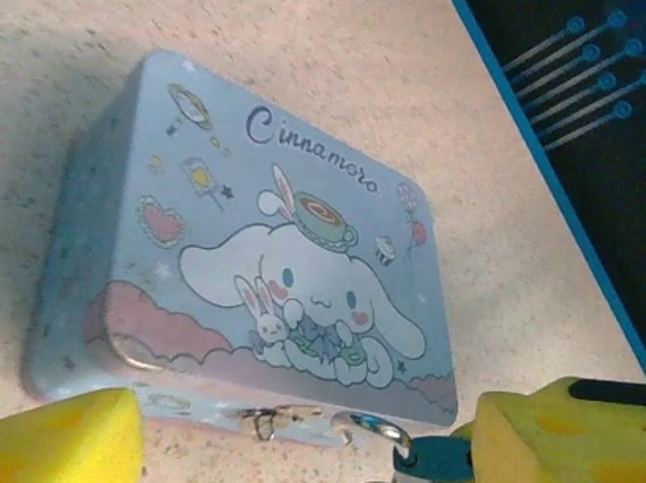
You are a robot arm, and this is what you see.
<question>Report the depth value at the padlock located at (433, 458). I need it in inches. Number only.</question>
<answer>6.3</answer>
<question>how much to nudge the hand left or right for the padlock located at (433, 458)
I need it in inches. Number only. Count right as positive.</question>
<answer>+1.3</answer>
